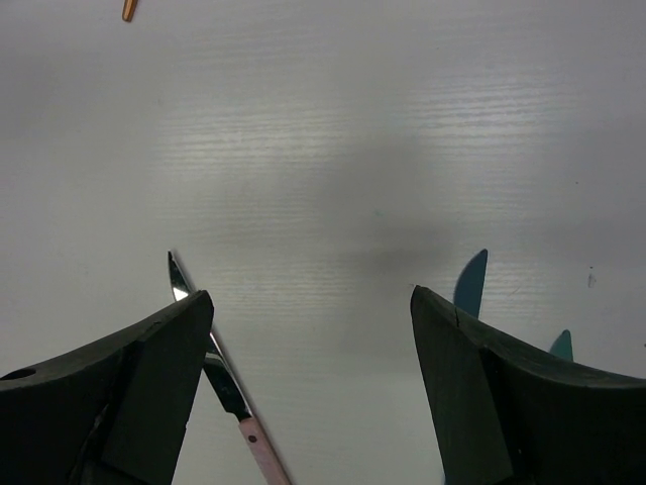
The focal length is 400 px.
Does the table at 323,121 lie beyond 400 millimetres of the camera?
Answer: no
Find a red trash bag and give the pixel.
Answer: I'd need a view that shows the red trash bag, and this one doesn't.
